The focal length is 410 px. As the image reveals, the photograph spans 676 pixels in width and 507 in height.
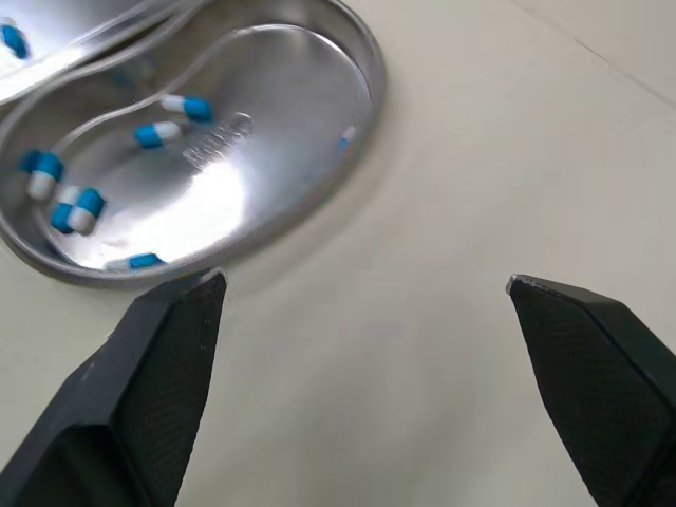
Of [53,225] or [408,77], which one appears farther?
[408,77]

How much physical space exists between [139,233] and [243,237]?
0.166 feet

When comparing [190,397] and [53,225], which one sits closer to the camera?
[190,397]

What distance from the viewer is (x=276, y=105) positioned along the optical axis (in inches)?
8.01

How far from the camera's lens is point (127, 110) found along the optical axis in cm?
19.8

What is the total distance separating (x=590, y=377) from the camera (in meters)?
0.07

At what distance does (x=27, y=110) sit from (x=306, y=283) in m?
0.14

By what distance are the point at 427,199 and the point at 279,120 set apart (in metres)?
0.08

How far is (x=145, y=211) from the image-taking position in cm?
18.0

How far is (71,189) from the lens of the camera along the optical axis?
0.18 m

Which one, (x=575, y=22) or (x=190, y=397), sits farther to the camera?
(x=575, y=22)

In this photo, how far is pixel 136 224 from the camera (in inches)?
6.98

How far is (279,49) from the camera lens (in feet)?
0.70

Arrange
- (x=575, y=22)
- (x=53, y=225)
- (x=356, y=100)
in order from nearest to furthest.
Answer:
(x=53, y=225) → (x=356, y=100) → (x=575, y=22)

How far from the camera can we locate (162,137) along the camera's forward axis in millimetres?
192

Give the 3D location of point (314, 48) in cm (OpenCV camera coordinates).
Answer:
(-1.3, -10.7, 21.1)

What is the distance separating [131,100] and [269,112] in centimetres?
6.7

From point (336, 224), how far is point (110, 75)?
12.4cm

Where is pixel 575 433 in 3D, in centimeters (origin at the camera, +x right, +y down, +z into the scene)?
(4.4, 3.3, 7.5)

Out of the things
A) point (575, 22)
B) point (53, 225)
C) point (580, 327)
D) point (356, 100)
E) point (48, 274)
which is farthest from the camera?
point (575, 22)

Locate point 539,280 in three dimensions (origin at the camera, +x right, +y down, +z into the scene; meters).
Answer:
(0.047, 0.006, 0.096)

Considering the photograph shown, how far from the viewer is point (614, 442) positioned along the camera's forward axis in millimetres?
65
